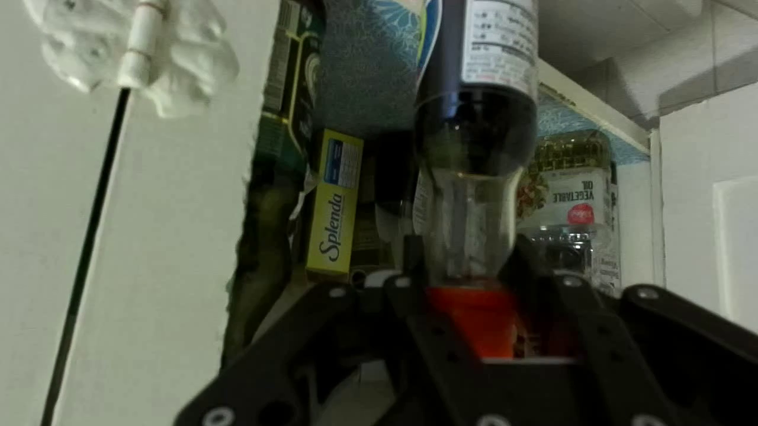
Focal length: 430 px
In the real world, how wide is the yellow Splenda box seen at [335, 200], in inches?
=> 2 in
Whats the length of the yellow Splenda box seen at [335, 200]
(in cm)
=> 15 cm
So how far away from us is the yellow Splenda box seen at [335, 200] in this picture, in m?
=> 0.44 m
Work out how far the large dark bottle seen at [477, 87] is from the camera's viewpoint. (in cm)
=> 14 cm
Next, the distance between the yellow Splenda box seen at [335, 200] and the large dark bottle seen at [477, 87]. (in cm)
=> 31 cm
